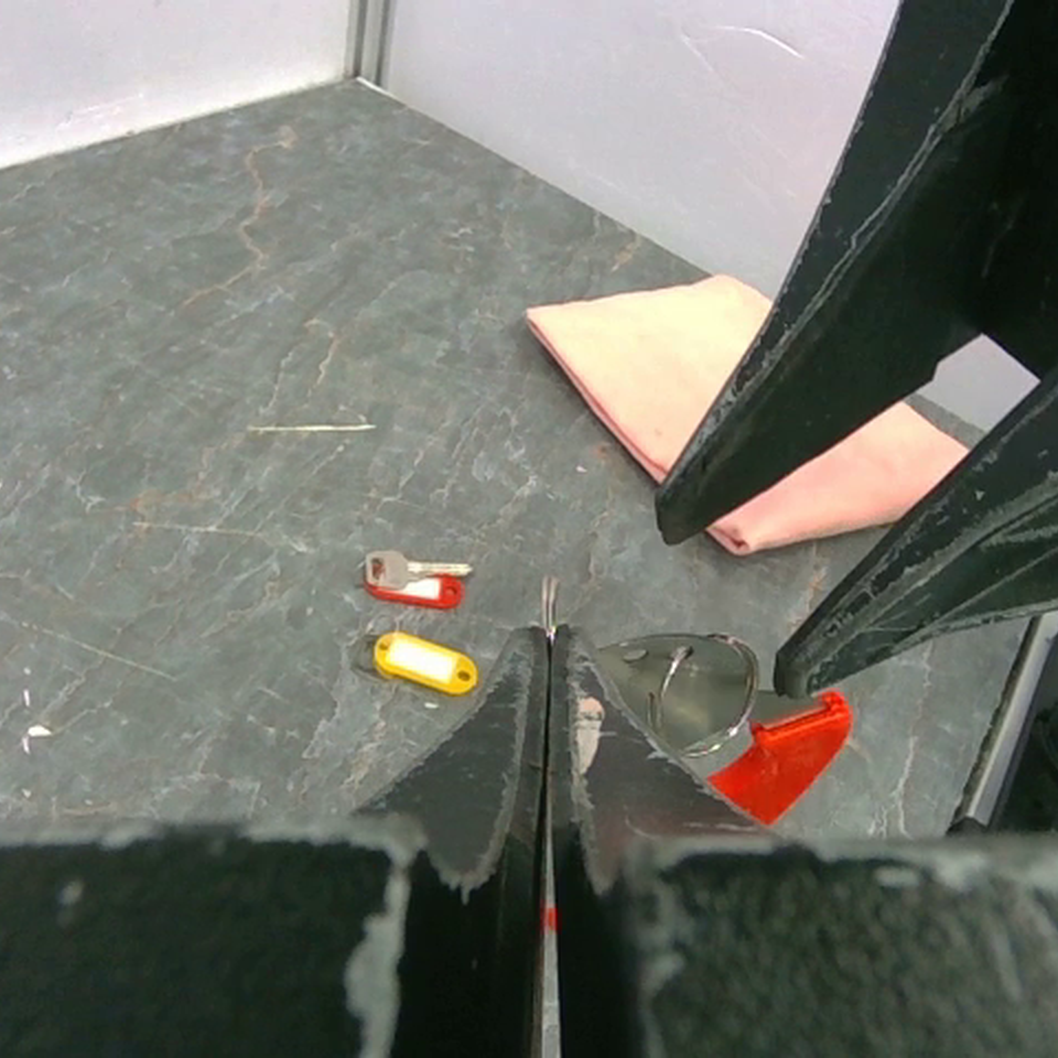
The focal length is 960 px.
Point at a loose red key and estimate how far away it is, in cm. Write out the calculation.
Position in the image: (413, 578)
Edges: (365, 572), (463, 588)
Span in pixels = sqrt((463 - 365)^2 + (588 - 572)^2) = 99 px
Actual span: about 4.9 cm
Depth = focal length * actual span / span in pixels = 960 * 4.9 / 99 = 47.5 cm
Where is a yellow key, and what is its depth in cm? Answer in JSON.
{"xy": [424, 662], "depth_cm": 43.8}
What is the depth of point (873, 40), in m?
0.654
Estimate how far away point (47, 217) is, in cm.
60.4
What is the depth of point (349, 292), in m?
0.630
